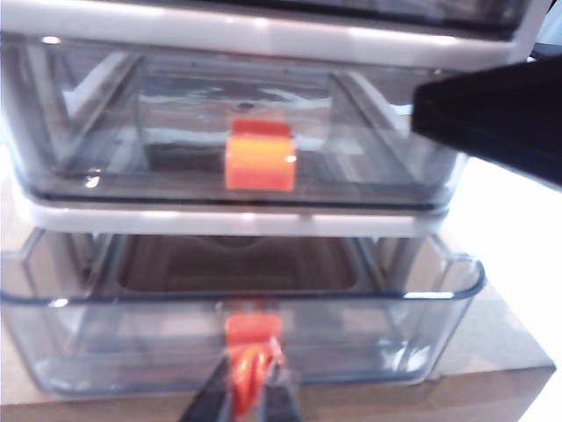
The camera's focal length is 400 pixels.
Which one is less deep in the scene, the spot at 406,315 or the spot at 291,157? Return JSON.
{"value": "spot at 291,157"}
Need the camera-distance difference: the spot at 480,382 minus the spot at 167,353. (Unit: mm) Return JSON.
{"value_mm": 22}
What is the distance between the spot at 480,382 and the spot at 297,231, measured point to point (mm)? Return JSON.
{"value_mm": 101}
what is distance of the spot at 17,76 to the camera
(Unit: mm) Return JSON.
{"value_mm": 87}
